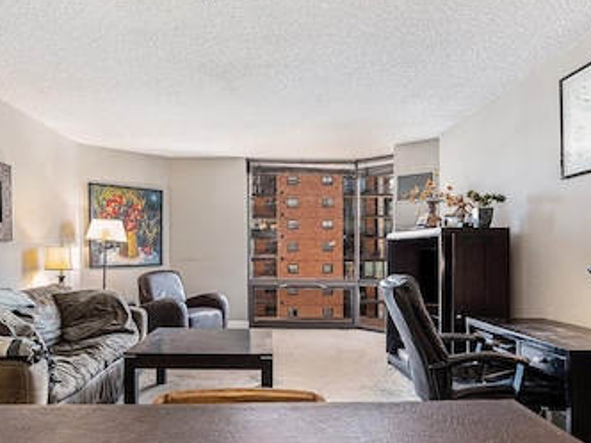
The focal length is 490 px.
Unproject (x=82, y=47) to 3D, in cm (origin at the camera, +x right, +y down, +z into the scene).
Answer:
(-135, -109, 319)

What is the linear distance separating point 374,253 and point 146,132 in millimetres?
3562

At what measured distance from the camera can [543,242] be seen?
3.59 m

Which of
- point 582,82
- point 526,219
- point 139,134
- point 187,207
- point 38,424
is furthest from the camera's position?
point 187,207

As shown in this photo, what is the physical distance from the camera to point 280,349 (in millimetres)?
5609

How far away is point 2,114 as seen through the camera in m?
4.25

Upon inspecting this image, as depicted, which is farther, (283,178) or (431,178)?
(283,178)

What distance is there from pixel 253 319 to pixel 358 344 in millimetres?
1805

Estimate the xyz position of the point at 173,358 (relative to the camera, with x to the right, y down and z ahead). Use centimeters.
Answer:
(-65, 73, 254)

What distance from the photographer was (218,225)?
22.8 ft

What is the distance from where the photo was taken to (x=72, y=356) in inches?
123

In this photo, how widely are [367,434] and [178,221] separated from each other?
6.27 m

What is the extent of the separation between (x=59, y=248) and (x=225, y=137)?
7.03ft

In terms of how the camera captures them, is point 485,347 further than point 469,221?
No

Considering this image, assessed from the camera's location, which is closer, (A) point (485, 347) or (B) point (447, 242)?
(A) point (485, 347)

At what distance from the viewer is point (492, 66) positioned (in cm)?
367

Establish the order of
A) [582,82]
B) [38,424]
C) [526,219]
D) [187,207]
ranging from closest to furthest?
1. [38,424]
2. [582,82]
3. [526,219]
4. [187,207]

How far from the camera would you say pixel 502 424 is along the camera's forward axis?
39.2 inches

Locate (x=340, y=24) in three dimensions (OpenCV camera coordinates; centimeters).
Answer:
(25, -111, 296)

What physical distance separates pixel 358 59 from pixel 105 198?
12.9 feet

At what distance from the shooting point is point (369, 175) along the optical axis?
23.9ft

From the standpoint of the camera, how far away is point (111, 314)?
3989mm

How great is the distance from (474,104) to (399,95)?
759 mm
